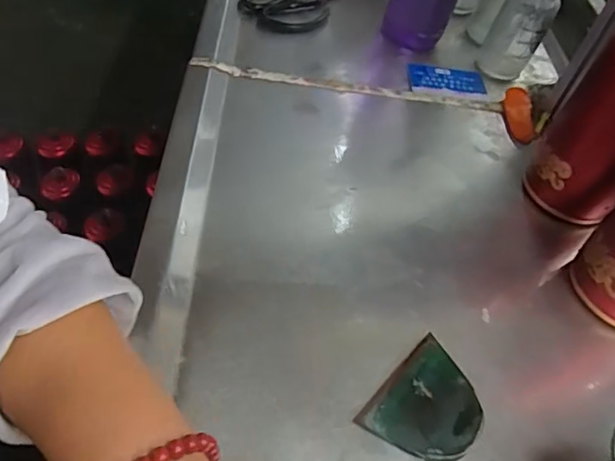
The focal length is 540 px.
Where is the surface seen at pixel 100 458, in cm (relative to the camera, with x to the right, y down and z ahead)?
(-8.6, 9.4, 22.5)

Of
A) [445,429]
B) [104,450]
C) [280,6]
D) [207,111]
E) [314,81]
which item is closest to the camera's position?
[104,450]

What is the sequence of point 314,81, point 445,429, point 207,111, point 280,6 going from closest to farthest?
point 445,429 → point 207,111 → point 314,81 → point 280,6

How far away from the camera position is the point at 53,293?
26.3cm

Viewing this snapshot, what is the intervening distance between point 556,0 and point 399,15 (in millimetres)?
159

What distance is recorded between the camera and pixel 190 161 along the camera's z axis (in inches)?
17.75

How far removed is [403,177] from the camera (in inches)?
22.35

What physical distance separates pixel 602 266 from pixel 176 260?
1.019 feet

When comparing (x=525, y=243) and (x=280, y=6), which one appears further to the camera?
(x=280, y=6)

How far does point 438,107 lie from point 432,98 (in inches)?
0.44

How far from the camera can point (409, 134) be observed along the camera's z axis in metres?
0.57

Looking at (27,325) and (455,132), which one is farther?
(455,132)

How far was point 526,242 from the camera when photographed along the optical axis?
21.21 inches

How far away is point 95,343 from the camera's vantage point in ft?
0.86

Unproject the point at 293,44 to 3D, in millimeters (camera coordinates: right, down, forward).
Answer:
(-17, -214, 610)

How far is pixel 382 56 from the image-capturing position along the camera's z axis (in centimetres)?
62.3

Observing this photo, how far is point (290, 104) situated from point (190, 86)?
0.10m

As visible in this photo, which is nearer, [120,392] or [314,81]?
[120,392]

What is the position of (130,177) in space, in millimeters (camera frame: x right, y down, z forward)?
(-321, -96, 948)

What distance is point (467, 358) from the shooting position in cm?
55.3

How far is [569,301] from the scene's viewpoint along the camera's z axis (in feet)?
1.58

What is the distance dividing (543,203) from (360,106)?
19.2 centimetres

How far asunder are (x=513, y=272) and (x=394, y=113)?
192 millimetres
